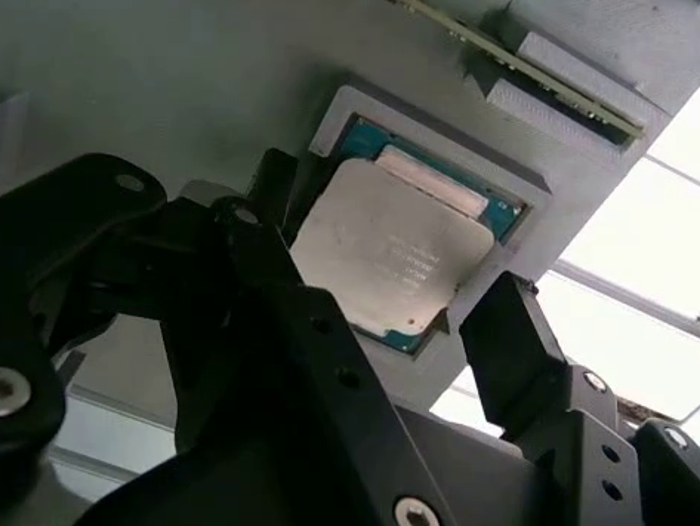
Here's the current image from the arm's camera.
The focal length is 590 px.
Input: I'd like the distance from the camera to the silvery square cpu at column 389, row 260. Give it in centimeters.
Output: 14.6 centimeters
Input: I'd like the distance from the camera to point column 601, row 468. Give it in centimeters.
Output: 8.8 centimeters
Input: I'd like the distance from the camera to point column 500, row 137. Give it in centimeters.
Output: 14.3 centimeters
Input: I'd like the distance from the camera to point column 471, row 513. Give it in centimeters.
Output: 7.6 centimeters
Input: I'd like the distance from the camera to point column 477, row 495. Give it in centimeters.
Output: 8.0 centimeters
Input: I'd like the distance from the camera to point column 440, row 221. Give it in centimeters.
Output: 14.0 centimeters
